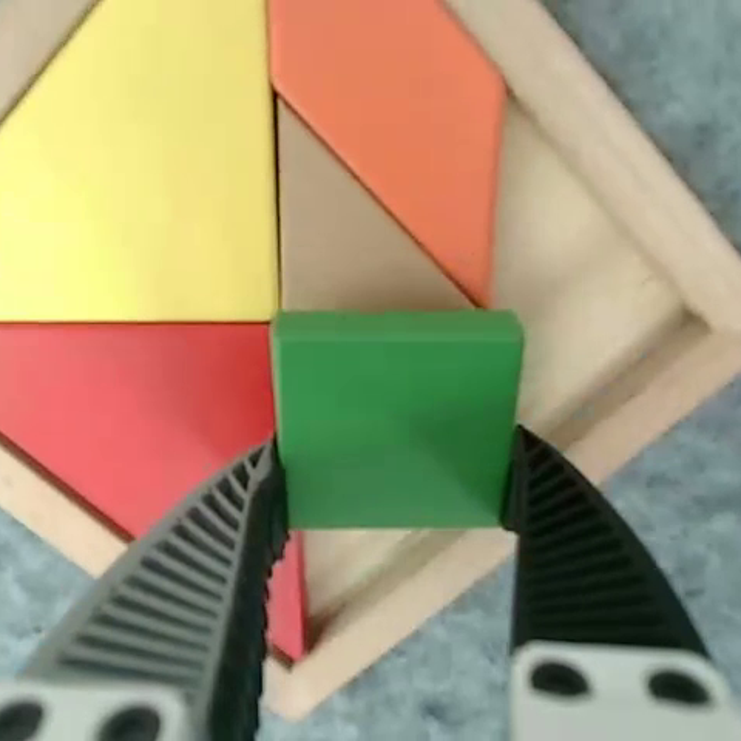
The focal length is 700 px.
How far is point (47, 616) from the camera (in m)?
0.145
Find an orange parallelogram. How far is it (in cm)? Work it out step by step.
Pixel: (385, 122)
Edges: (354, 175), (483, 54)
Apparent span = √((483 - 354)² + (175 - 54)²) = 177 px
True span ≈ 2.5 cm
Depth = focal length · true span / apparent span = 700 · 2.5 / 177 = 9.9 cm
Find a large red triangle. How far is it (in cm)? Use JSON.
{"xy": [93, 400], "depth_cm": 12.0}
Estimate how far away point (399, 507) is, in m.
0.114
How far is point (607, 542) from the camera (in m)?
0.093
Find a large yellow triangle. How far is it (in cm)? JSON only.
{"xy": [122, 187], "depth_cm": 10.7}
